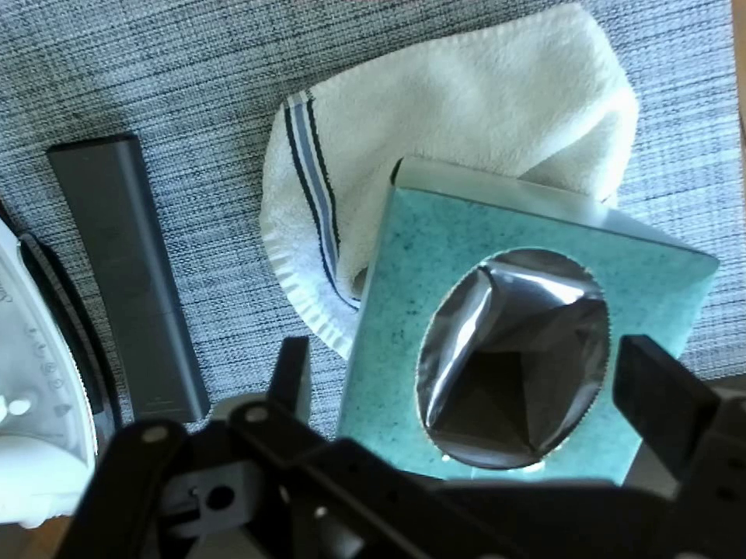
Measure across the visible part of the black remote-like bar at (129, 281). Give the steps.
Real size ≈ 4.5 cm
Edges: (100, 291), (171, 268)
Size in pixels = √((171 - 100)² + (291 - 268)²) = 75 px
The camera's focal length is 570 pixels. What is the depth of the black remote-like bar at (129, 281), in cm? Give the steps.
Depth = focal length × real size / size in pixels = 570 × 4.5 / 75 = 34.2 cm
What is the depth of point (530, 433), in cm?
21.4
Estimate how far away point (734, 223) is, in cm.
33.9
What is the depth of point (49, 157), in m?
0.321
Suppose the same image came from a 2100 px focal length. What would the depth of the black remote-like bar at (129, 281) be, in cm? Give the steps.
Depth = focal length × real size / size in pixels = 2100 × 4.5 / 75 = 126.0 cm
